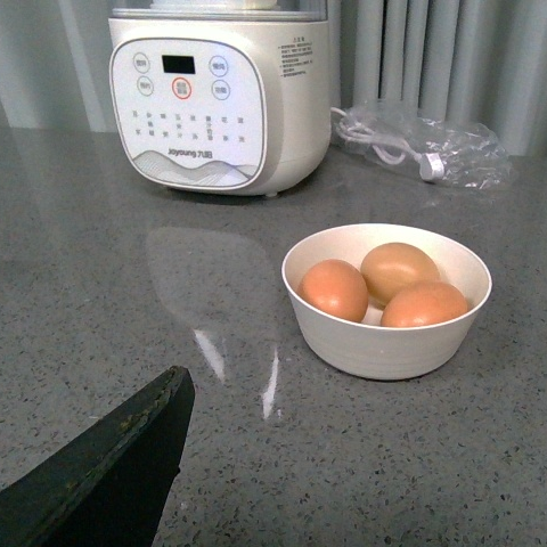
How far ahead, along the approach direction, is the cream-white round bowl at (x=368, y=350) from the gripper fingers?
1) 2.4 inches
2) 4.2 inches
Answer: 2
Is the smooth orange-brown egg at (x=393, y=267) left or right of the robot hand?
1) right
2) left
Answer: 1
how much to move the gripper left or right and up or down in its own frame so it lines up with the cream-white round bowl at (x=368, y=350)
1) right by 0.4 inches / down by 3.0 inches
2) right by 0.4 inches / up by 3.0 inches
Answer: 1
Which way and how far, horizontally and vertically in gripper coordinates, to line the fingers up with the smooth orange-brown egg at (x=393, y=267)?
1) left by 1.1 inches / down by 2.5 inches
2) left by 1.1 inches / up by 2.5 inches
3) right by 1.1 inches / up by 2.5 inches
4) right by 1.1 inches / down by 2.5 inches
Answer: 4
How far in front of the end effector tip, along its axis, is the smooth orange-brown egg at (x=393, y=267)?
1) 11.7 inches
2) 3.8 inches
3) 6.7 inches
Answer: 3
